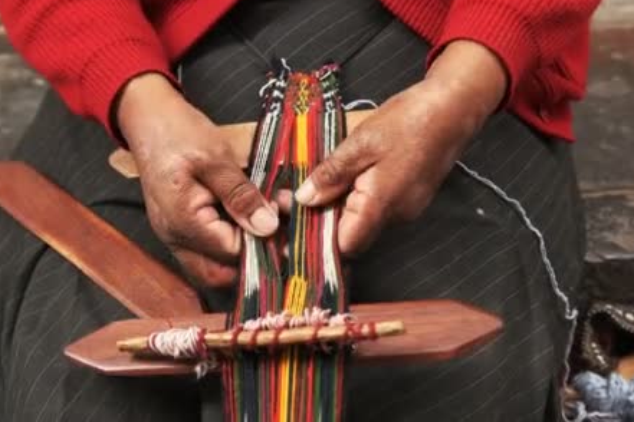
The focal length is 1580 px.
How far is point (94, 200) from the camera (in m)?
1.23
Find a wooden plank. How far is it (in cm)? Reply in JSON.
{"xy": [414, 343], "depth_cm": 102.1}
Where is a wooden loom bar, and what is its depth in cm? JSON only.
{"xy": [282, 338], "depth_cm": 98.9}
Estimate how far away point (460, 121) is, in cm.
112.3
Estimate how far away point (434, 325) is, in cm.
103.0
